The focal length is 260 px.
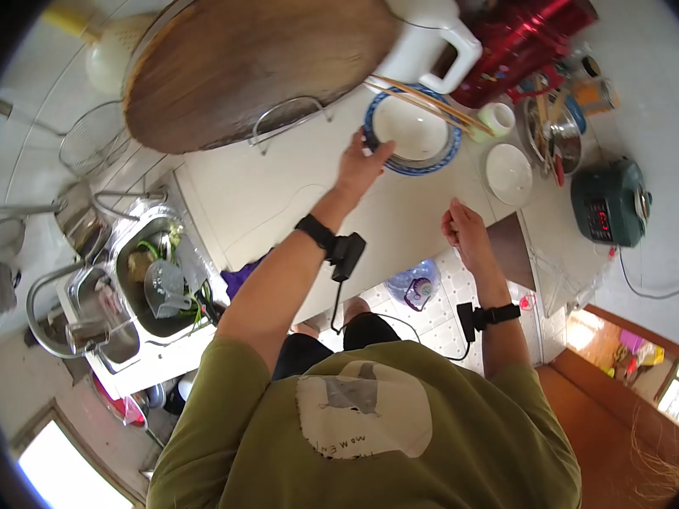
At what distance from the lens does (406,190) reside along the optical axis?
53.2cm

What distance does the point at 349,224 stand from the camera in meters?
0.529

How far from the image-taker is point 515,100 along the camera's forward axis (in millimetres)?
380

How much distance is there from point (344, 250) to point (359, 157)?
5.86 inches

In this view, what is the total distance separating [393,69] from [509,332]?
0.502 meters

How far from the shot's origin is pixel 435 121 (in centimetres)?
42.6

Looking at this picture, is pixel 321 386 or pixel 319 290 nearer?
pixel 321 386

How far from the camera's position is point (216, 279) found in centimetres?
57.1

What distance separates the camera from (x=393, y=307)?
1.399 metres

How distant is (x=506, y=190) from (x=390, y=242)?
0.985 ft

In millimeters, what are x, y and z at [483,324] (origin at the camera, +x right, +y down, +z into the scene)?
(242, 119, 381)

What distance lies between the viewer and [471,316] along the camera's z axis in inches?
15.55

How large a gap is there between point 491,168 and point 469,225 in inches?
7.18

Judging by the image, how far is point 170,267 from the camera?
625mm

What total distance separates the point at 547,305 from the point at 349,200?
2.206ft

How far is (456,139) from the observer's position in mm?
435

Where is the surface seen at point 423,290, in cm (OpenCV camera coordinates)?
(31.5, 13.6, 93.5)

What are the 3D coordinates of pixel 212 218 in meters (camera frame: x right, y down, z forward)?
(-0.291, -0.081, 0.541)

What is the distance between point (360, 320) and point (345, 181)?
0.490 m
